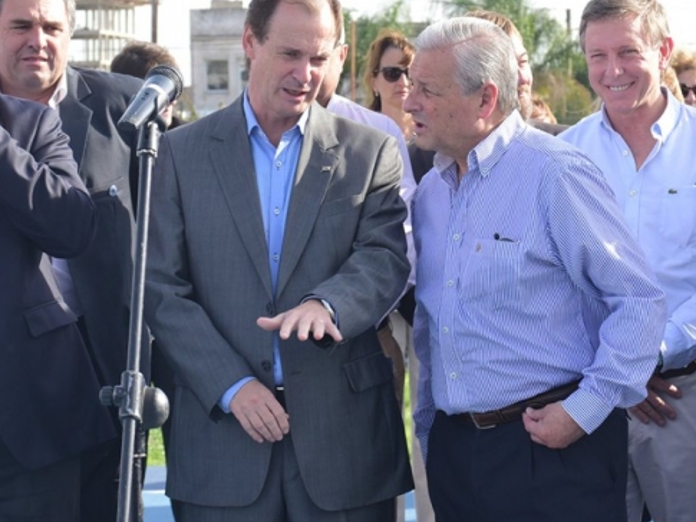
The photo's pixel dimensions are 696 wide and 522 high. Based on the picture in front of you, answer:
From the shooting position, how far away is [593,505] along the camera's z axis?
4070mm

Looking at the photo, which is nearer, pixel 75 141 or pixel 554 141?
pixel 554 141

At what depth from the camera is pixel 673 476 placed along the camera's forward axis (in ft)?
15.6

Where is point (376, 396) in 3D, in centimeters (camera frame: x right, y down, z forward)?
(9, 41, 437)

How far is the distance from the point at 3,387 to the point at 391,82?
3625 millimetres

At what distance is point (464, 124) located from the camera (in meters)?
4.17

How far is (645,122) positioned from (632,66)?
0.21 m

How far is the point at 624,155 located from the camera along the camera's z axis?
4.88 meters

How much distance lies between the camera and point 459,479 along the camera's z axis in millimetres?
4196

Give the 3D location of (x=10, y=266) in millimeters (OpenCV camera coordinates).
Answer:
(-1032, 15, 4430)

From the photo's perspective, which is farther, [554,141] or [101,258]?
[101,258]

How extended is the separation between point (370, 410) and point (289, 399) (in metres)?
0.28

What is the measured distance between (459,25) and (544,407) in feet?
3.76

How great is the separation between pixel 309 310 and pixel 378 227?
0.50m

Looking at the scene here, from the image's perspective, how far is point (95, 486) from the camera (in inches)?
223

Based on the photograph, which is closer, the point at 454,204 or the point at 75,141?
the point at 454,204

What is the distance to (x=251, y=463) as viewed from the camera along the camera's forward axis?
4.20 meters

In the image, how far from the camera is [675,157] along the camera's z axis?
15.8 ft

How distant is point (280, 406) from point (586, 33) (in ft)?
5.83

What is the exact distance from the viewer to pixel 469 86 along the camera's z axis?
164 inches

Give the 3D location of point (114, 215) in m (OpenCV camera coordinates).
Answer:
(-0.87, -0.17, 5.35)
